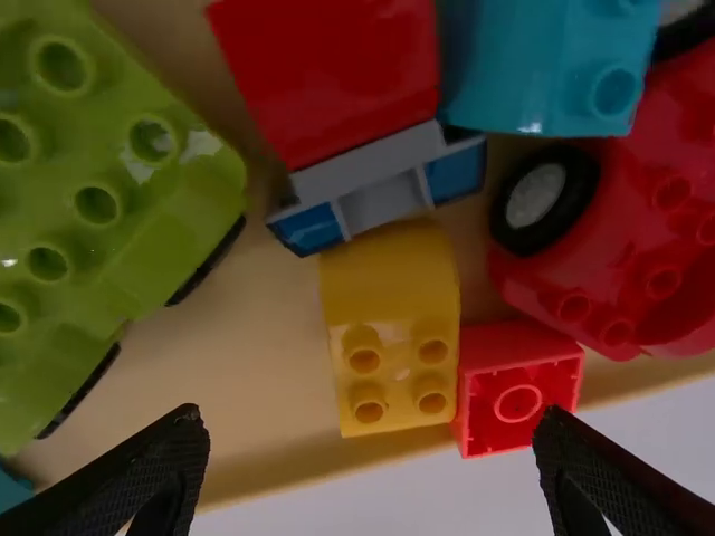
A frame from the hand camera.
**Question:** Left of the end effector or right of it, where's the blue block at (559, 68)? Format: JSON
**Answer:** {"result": "right"}

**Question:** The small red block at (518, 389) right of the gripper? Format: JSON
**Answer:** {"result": true}

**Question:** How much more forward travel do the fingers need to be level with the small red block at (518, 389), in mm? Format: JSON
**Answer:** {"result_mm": 20}

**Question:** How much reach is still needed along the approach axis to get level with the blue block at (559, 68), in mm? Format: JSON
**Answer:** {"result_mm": 10}

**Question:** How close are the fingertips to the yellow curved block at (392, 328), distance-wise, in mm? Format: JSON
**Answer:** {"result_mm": 23}

